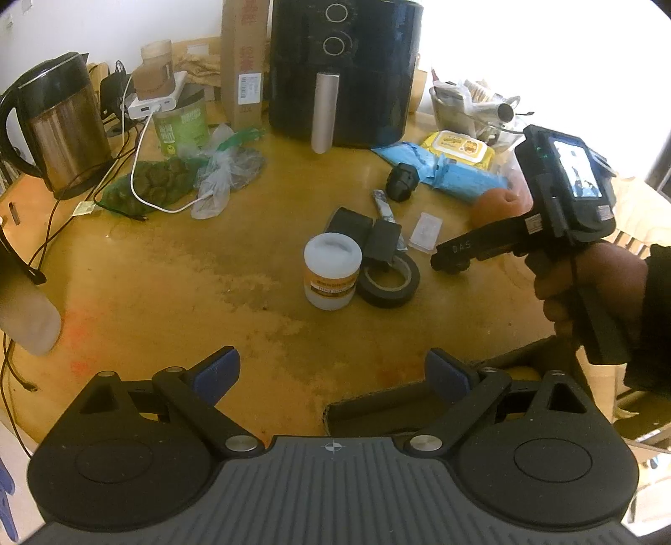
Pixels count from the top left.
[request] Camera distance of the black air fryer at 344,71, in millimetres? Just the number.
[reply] 400
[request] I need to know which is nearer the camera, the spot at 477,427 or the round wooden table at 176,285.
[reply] spot at 477,427
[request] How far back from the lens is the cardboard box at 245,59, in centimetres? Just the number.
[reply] 41.8
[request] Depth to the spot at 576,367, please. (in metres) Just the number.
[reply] 0.214
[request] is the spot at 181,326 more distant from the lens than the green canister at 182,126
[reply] no
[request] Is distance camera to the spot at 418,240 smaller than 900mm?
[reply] yes
